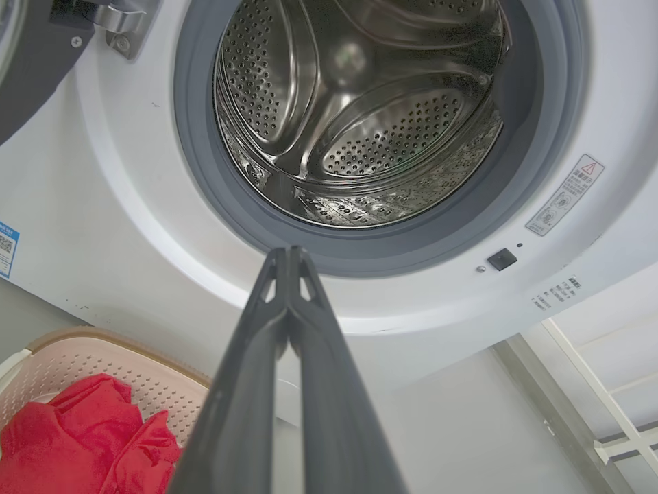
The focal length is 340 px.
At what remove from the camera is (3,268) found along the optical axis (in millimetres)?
409

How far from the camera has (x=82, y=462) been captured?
33.6 centimetres

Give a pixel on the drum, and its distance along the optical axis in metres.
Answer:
[366,130], 0.696 metres

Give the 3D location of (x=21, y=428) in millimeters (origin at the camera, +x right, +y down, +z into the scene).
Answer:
(-338, 202, 337)

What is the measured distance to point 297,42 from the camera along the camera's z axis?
59.3cm

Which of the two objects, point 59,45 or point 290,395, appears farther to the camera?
point 290,395

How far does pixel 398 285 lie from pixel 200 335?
276 mm

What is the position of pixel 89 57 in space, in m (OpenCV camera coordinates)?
(-0.205, -0.163, 0.263)

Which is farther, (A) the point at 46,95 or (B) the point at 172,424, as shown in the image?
(B) the point at 172,424

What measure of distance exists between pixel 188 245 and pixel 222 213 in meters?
0.07

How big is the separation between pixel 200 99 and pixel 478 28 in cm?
51.2

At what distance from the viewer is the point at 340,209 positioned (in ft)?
2.37

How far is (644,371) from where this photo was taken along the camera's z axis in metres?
1.58

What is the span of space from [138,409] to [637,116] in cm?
59.6

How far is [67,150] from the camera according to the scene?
11.82 inches

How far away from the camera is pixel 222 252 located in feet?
1.31

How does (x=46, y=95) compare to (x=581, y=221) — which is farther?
(x=581, y=221)

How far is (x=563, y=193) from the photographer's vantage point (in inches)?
13.23
